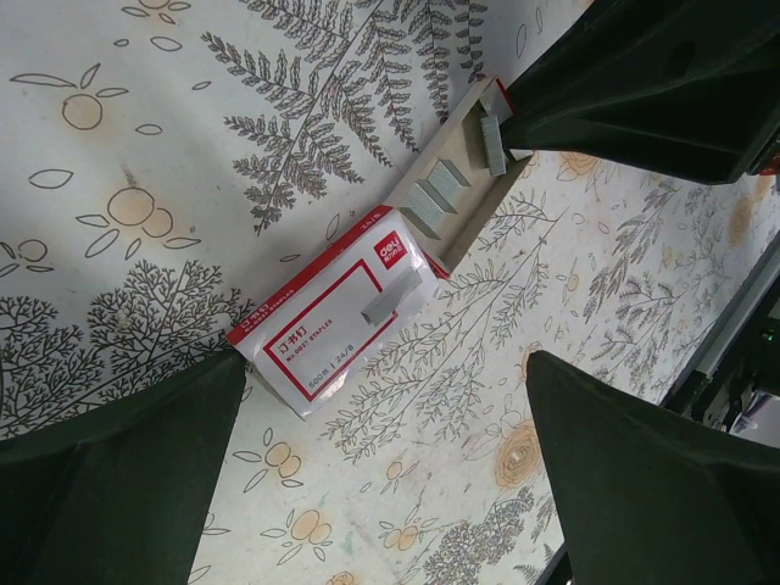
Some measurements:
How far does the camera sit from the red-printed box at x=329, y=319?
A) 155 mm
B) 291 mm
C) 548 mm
A)
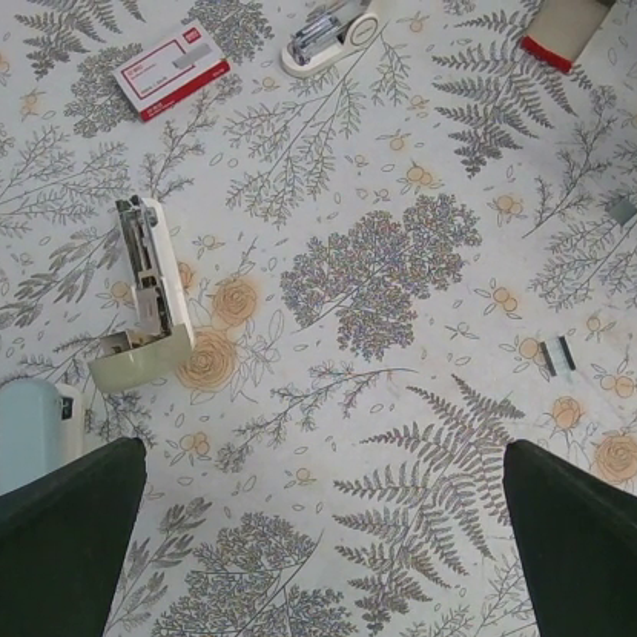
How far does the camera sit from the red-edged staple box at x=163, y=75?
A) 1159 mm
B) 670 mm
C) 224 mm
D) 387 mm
D)
